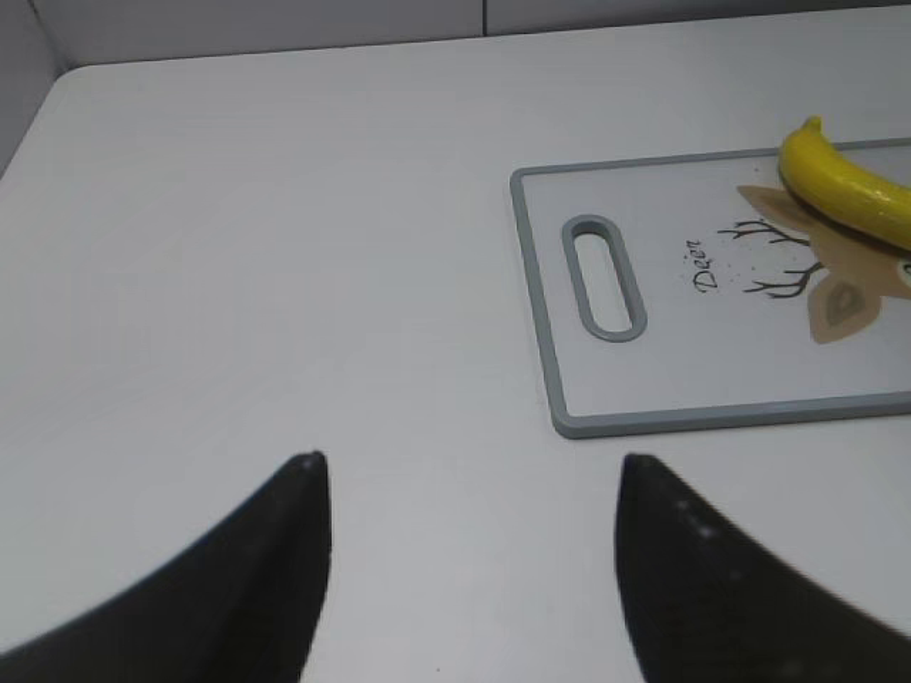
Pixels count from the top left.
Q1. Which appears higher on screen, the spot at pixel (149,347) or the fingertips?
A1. the spot at pixel (149,347)

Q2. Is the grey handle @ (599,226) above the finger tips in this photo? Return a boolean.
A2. true

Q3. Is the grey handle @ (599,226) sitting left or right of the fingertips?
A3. right

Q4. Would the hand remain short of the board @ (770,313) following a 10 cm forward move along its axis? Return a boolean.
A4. true

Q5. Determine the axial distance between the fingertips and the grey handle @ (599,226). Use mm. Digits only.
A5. 371

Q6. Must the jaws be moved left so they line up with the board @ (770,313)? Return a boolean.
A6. false

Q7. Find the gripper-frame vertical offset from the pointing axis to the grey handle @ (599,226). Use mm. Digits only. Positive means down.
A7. 36

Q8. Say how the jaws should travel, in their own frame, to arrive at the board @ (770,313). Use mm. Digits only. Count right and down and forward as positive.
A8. (184, 72, 298)

